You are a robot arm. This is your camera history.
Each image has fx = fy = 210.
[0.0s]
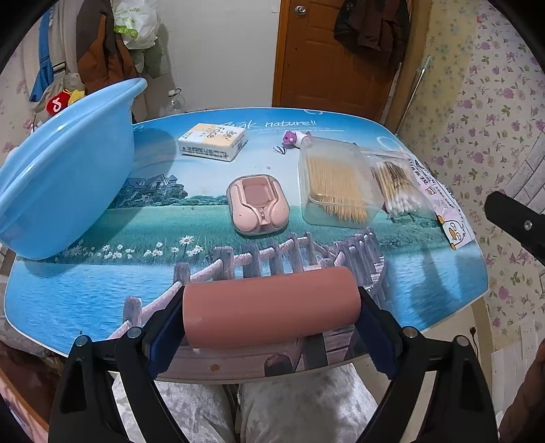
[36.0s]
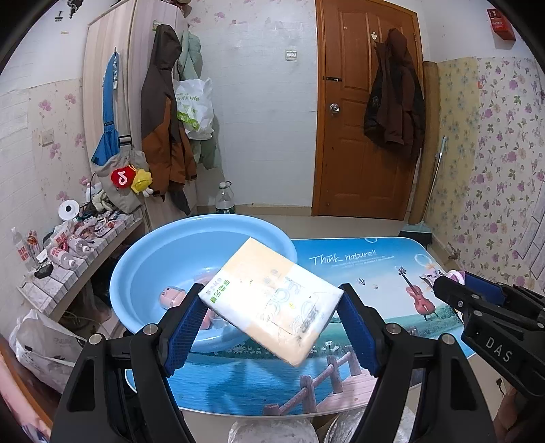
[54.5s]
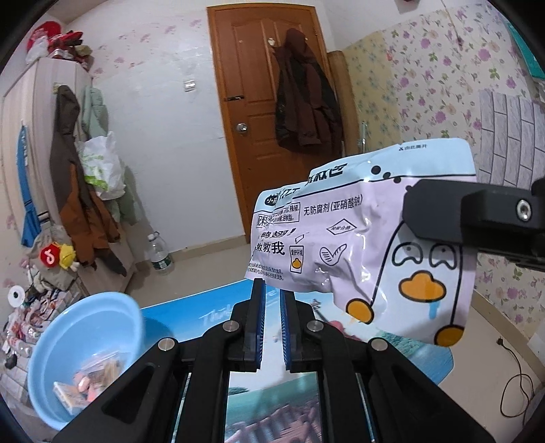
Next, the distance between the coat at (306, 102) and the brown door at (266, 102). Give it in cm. 30.9 centimeters.
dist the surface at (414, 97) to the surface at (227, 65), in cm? 125.5 centimeters.
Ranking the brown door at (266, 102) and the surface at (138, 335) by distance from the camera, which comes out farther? The brown door at (266, 102).
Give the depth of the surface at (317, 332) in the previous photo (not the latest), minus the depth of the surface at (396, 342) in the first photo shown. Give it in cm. 2.8 centimeters.
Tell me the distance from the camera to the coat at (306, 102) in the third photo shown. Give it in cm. 121.0 centimeters.
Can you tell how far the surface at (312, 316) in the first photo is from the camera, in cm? 8.9 centimeters.
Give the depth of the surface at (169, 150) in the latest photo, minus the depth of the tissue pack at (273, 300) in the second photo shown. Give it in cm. 119.3 centimeters.
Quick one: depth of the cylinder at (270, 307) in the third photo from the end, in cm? 8.8 centimeters.
